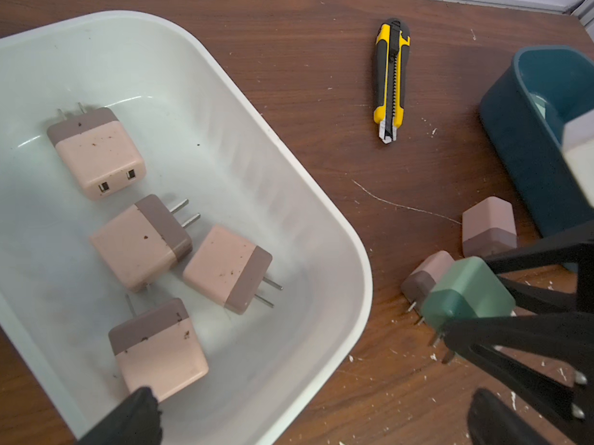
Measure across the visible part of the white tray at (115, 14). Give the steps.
True size ≈ 24.7 cm
Edge pixels: (11, 36), (282, 433)
Size in pixels = √((282 − 11)² + (433 − 36)²) = 481 px
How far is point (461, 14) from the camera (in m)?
0.474
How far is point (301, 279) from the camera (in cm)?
24.6
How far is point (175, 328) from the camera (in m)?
0.188
